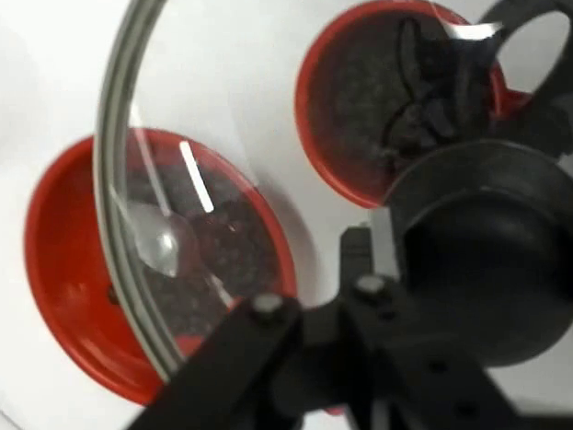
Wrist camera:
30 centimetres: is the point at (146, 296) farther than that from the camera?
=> No
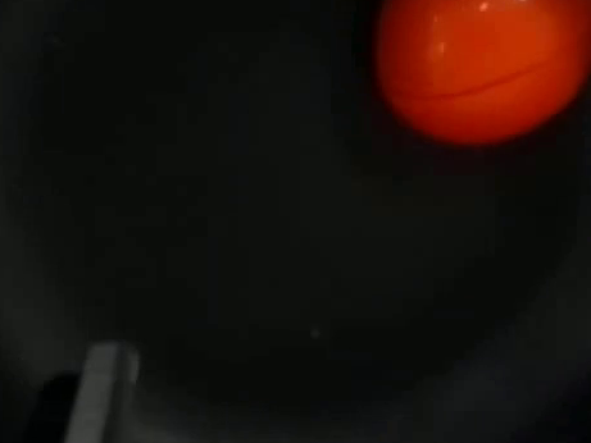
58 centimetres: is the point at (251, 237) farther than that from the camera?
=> No
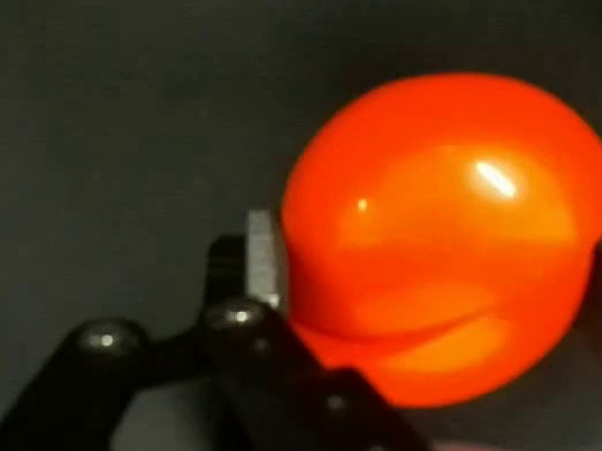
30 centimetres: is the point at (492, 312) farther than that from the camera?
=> No
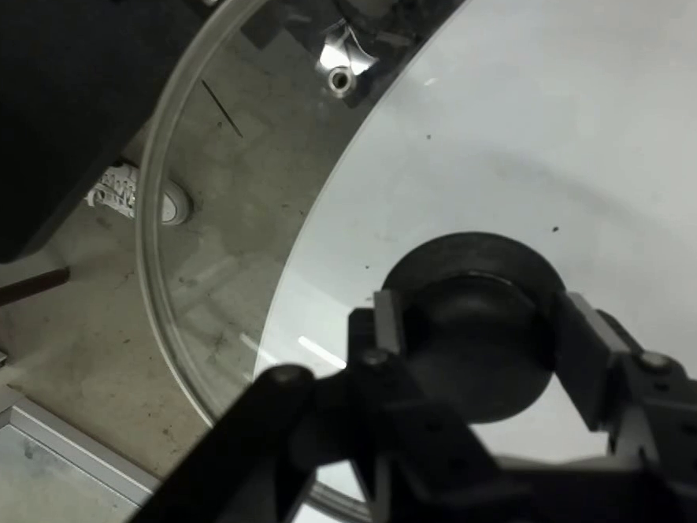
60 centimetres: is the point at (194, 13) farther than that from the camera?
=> No
